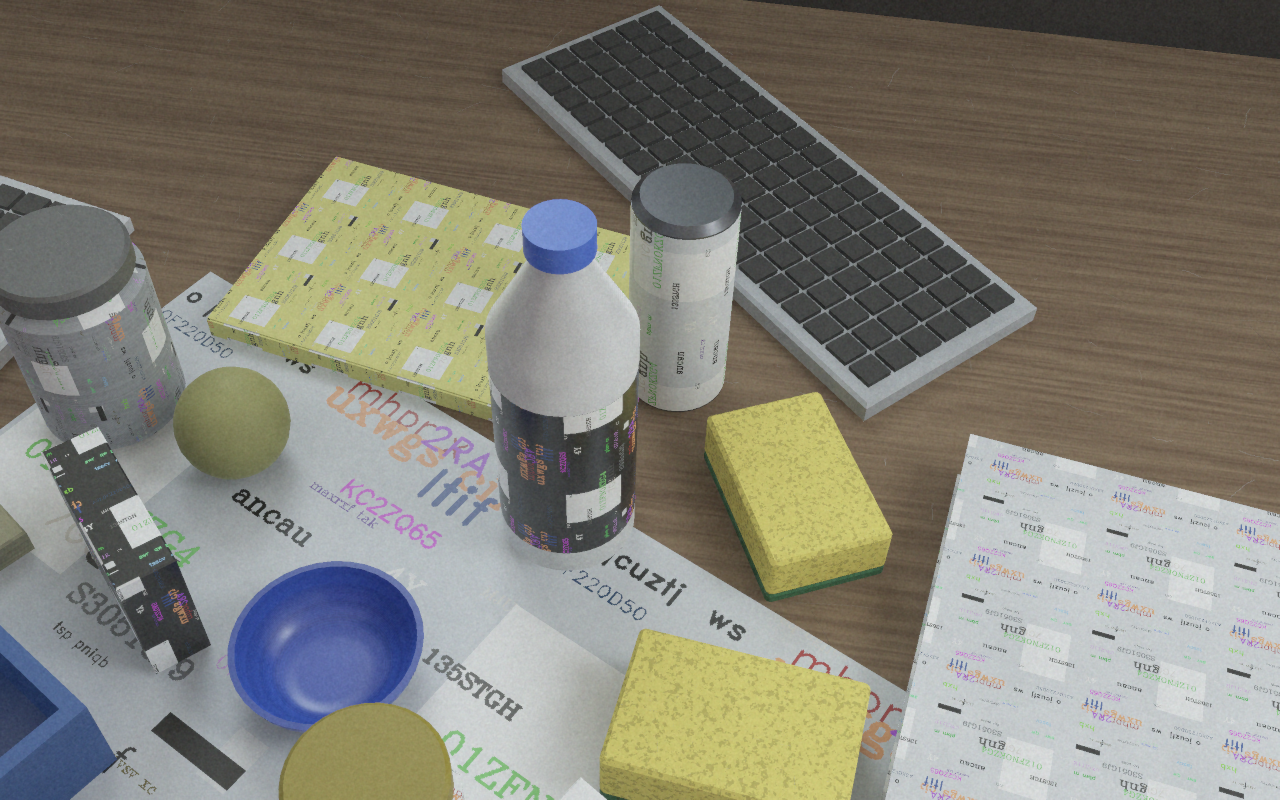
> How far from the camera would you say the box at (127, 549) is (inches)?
About 23.7 inches
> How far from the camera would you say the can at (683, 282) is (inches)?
About 26.6 inches
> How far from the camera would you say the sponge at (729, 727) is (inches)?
About 23.3 inches
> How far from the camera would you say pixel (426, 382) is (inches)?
About 29.3 inches
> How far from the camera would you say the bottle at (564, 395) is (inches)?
About 23.0 inches
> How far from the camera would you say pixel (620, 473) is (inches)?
About 25.4 inches
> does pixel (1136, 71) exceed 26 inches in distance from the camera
Yes
